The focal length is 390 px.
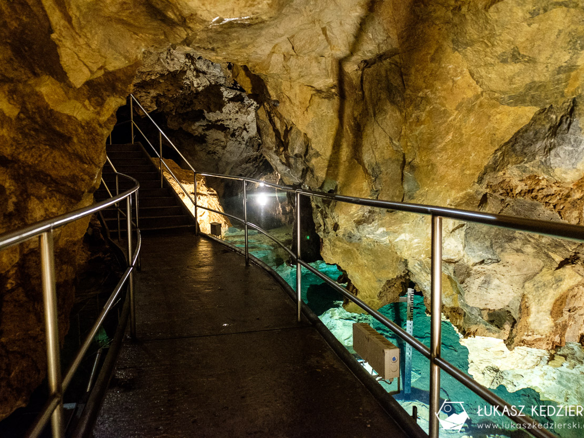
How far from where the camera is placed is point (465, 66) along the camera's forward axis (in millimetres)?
5062

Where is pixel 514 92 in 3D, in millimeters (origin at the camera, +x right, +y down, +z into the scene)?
(2893, -1641, 5079)

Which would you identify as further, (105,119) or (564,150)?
(564,150)

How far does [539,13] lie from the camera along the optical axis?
414cm

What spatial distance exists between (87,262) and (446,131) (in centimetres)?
591

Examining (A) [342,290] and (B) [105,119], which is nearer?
(A) [342,290]

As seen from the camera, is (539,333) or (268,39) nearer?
(268,39)

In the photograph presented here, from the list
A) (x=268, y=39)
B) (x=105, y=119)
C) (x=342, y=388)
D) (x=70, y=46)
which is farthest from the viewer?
(x=268, y=39)

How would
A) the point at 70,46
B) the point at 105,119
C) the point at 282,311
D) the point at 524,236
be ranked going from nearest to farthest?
the point at 282,311 → the point at 70,46 → the point at 105,119 → the point at 524,236

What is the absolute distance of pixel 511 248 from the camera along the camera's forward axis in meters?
6.25

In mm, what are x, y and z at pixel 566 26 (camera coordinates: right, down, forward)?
(2980, -2086, 4245)

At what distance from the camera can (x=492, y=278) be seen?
6.78 meters

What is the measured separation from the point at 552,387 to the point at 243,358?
7245 mm

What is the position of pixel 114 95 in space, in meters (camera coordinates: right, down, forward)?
(-2.02, -1.40, 4.34)

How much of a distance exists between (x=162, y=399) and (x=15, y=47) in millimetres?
3367

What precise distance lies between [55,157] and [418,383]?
24.4 ft

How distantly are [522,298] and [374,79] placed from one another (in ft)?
15.0

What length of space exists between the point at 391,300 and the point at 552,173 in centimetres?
562

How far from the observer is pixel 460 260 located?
6.81 meters

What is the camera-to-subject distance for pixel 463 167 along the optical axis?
232 inches

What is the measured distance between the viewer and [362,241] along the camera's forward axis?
27.4ft

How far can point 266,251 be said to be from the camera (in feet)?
39.9

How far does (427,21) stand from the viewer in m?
5.00
